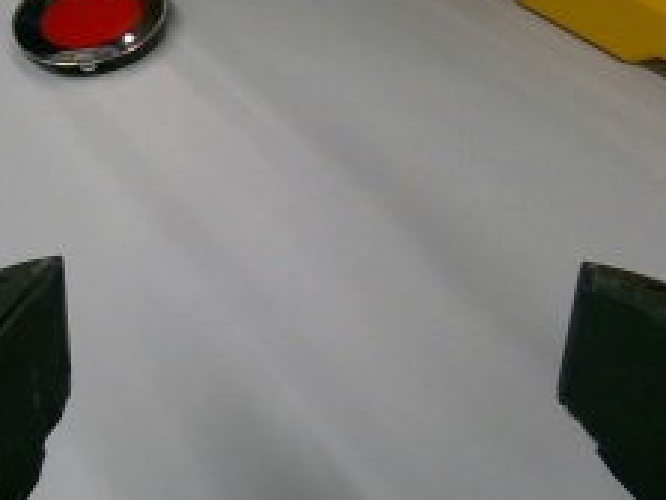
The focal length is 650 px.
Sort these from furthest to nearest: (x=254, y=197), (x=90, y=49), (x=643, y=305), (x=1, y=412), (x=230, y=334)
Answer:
(x=90, y=49)
(x=254, y=197)
(x=230, y=334)
(x=643, y=305)
(x=1, y=412)

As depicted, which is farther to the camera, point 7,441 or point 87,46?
point 87,46

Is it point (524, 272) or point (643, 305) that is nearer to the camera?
point (643, 305)

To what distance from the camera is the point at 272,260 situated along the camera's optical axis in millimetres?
193

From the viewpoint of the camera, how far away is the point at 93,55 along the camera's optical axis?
23.3 cm

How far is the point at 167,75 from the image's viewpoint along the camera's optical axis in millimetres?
238

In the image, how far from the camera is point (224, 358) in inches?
6.86

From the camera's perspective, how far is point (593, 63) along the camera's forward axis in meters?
0.243

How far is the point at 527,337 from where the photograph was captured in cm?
18.0

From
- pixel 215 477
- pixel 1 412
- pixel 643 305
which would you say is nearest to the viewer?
pixel 1 412

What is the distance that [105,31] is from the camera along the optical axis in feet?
0.792

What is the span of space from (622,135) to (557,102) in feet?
0.077

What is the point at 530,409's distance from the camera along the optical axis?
169 millimetres

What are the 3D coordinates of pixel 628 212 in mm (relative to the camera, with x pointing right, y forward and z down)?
(87, 205, -11)

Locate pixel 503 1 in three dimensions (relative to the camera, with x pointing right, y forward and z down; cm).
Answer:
(6.7, 26.4, -9.8)

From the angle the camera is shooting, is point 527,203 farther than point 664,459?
Yes

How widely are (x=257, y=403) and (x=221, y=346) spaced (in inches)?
0.76

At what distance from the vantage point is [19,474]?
0.069 metres

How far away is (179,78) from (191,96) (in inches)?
0.45

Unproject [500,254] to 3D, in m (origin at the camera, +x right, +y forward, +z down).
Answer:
(0.048, 0.195, 0.001)

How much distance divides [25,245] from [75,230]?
1.6cm

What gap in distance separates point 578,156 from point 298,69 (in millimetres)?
101
